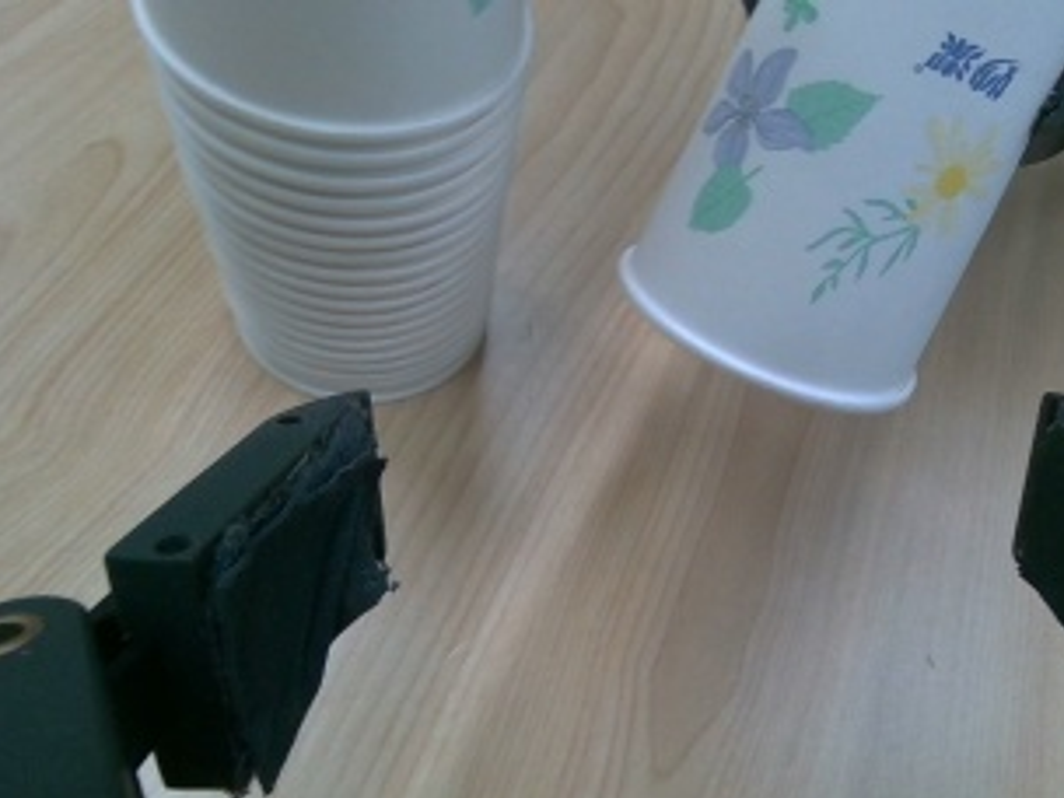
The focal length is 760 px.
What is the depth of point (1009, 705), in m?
0.214
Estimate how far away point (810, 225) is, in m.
0.127
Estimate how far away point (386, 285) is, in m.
0.171
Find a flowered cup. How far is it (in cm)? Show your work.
Position in the image: (796, 264)
Opposite edges: (719, 88), (986, 219)
Size in the image = √((986 - 719)² + (219 - 88)²) = 297 px
Actual size ≈ 5.2 cm
Depth = focal length × actual size / size in the image = 760 × 5.2 / 297 = 13.3 cm
